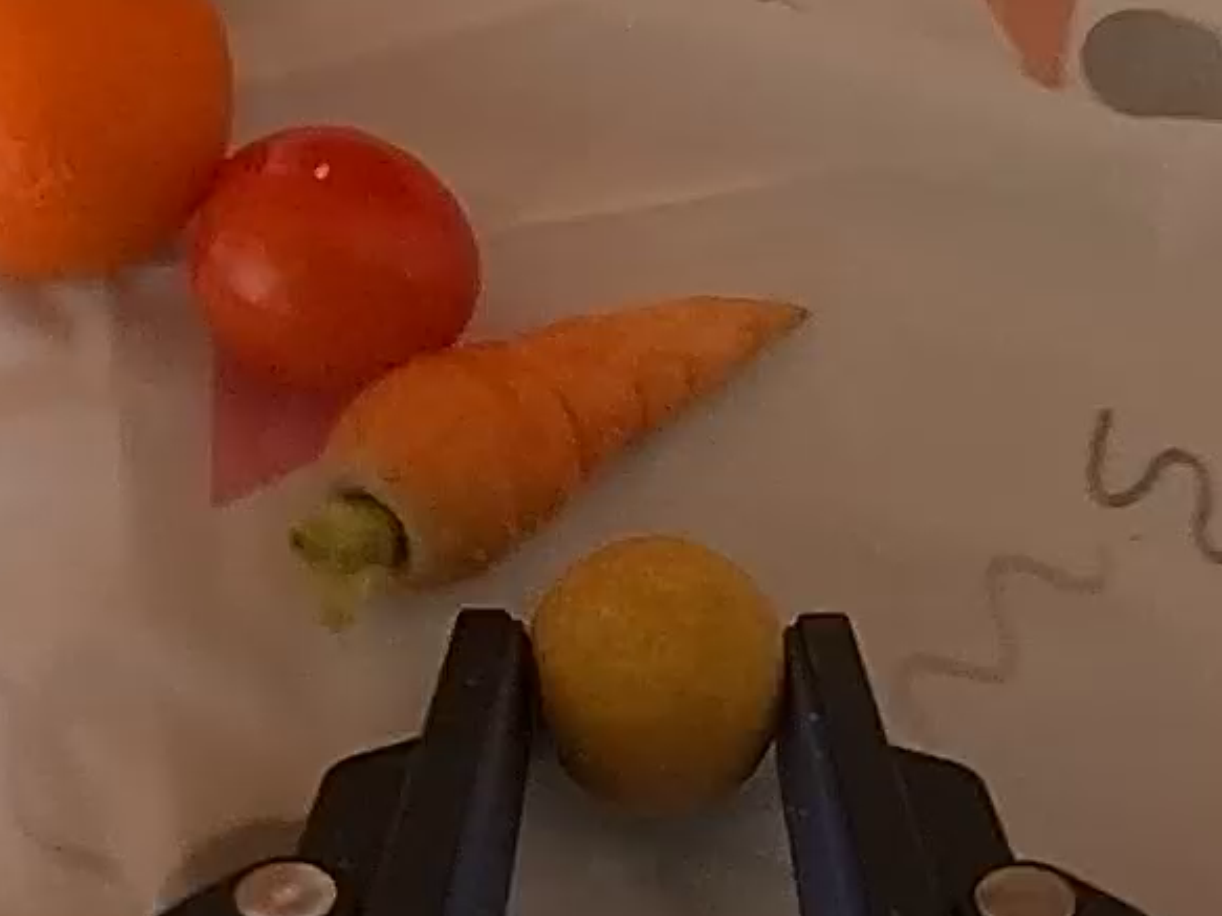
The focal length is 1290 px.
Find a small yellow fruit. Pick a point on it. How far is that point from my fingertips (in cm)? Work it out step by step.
Where the fingertips would meet: at (642, 647), depth: about 13.1 cm
Small yellow fruit: at (659, 699), depth: about 10.6 cm
Forward = object depth - fingertip depth = 10.6 - 13.1 = -2.5 cm
Right of the fingertips: about 0.1 cm
Down from the fingertips: about -0.2 cm
Distance = sqrt(forward^2 + right^2 + down^2) = sqrt((-2.5)^2 + 0.1^2 + (-0.2)^2) = 2.5 cm
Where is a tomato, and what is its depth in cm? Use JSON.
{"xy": [334, 258], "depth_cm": 12.8}
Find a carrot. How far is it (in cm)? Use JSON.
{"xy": [554, 416], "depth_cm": 13.1}
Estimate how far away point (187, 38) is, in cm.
13.0
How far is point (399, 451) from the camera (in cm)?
12.2
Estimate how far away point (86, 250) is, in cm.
13.1
